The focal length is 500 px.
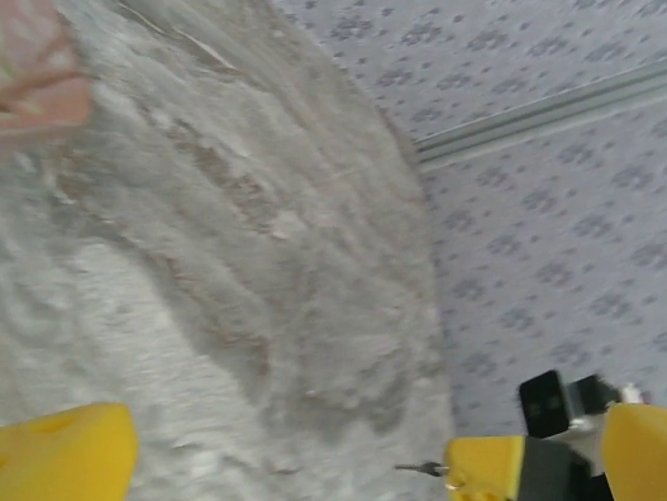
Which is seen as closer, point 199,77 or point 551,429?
point 551,429

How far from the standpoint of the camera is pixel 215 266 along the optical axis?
0.36 meters

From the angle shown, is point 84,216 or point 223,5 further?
point 223,5

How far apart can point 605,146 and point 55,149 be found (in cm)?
71.1

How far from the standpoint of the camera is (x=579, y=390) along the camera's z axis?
31.3 cm

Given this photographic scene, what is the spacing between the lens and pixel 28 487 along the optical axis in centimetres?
6.9

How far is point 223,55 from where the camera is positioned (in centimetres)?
41.4

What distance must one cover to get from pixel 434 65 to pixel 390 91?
0.250ft

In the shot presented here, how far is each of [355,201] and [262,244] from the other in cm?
18.5

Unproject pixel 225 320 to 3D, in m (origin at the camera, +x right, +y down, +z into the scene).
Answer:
(-0.075, 0.049, 0.353)

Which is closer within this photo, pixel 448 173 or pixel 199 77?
pixel 199 77

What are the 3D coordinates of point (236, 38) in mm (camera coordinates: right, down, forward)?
(-85, -185, 434)

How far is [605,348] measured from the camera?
663 millimetres

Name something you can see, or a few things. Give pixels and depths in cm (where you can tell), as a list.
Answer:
- pink box [6,55]: 17.1 cm
- slim dark key [420,468]

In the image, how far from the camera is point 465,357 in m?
0.75

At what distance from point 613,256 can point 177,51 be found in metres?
0.61

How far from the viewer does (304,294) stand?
442mm

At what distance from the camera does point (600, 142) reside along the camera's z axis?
2.340 feet
